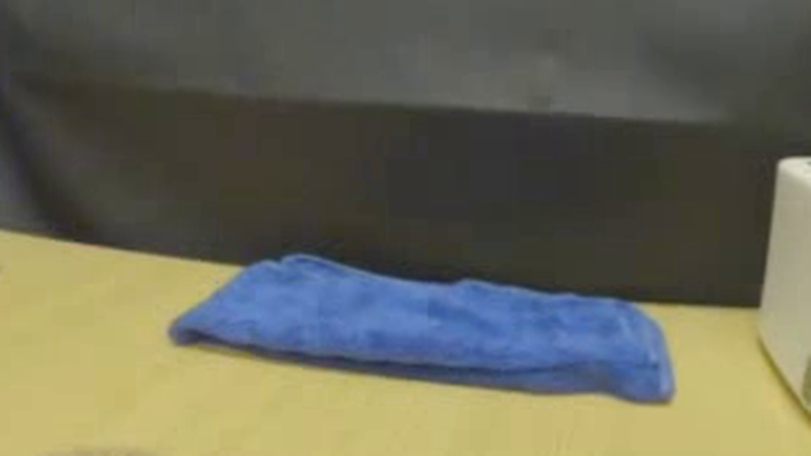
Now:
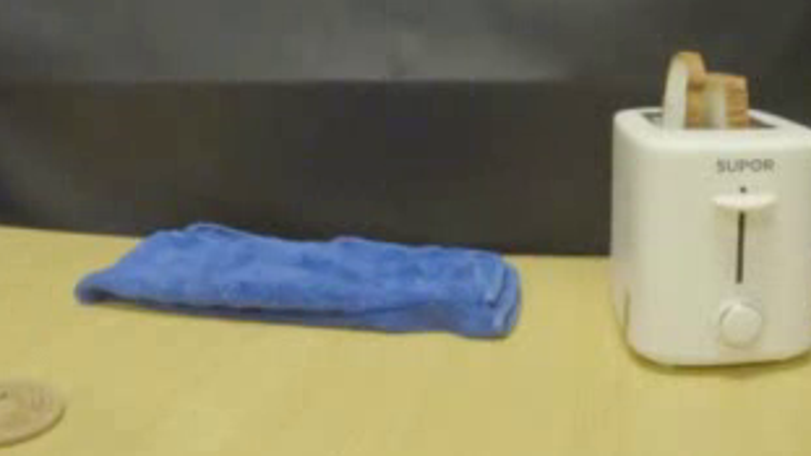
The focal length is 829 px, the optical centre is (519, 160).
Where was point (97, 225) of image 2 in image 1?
[176, 247]
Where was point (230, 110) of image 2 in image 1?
[339, 131]
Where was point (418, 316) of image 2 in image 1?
[575, 377]
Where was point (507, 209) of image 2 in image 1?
[643, 253]
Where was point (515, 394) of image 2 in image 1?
out of view
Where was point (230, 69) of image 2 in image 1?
[341, 86]
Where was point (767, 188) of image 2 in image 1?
out of view
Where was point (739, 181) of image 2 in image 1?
out of view
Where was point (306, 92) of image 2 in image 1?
[428, 117]
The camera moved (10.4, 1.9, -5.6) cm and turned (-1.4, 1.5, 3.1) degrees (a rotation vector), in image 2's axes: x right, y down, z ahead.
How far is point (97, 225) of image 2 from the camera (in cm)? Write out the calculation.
In image 1: (176, 247)
Lens distortion: too large to triangulate
Estimated depth ≈ 86.0 cm
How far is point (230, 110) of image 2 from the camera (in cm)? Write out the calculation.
In image 1: (339, 131)
Lens distortion: too large to triangulate
Estimated depth ≈ 80.2 cm
